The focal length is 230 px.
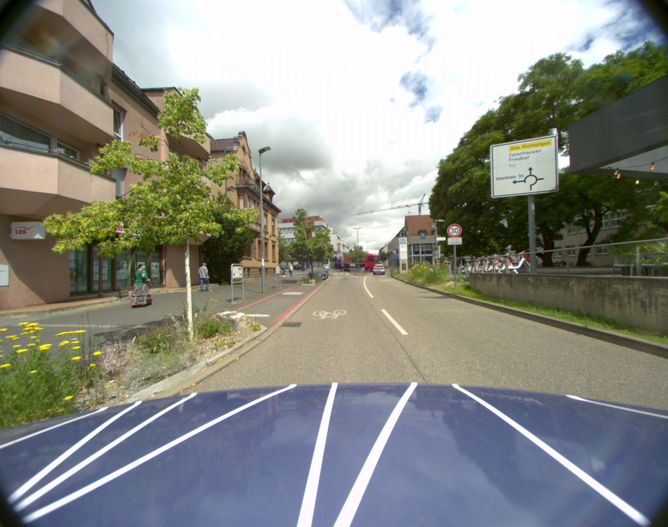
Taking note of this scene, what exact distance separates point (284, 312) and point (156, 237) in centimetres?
517

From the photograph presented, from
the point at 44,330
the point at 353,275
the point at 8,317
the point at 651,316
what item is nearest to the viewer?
the point at 651,316

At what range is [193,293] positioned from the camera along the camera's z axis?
45.6 ft

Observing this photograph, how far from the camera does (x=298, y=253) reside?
20.0 meters

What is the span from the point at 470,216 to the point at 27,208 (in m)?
26.6

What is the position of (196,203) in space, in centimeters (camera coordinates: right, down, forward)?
(-287, -129, 486)

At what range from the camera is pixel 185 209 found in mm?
4424

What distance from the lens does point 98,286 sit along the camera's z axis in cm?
1008

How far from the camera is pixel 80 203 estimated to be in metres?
7.59

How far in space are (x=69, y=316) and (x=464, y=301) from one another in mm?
13343

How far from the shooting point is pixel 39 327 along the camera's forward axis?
6254 mm

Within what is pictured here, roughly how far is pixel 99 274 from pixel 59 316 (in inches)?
109

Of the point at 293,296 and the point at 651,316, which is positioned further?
the point at 293,296

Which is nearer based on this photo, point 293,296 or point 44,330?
point 44,330

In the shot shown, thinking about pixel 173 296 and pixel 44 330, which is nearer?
pixel 44 330

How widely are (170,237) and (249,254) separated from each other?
19.7 metres

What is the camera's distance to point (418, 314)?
7.56m

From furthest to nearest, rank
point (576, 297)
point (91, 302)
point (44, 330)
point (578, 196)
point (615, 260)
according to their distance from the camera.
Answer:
point (578, 196), point (91, 302), point (615, 260), point (44, 330), point (576, 297)

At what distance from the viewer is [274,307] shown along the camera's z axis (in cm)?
954

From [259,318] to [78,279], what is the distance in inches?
319

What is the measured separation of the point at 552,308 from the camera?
624 cm

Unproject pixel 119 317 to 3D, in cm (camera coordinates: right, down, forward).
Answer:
(-693, 164, 755)

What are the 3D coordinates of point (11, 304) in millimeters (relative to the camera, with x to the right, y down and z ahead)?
(-9829, 1175, 7125)
